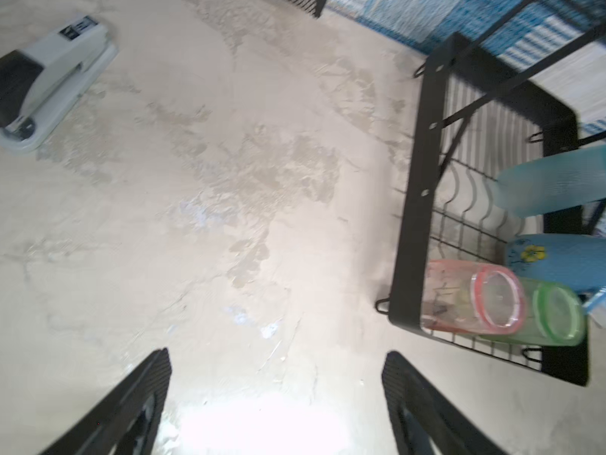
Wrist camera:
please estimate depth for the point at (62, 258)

9.1 in

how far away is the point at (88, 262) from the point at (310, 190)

10.3 in

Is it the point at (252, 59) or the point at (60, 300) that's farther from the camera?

the point at (252, 59)

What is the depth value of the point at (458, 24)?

17.8 in

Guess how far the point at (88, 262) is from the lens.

9.4 in

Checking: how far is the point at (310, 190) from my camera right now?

13.6 in

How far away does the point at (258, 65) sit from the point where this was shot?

13.6 in

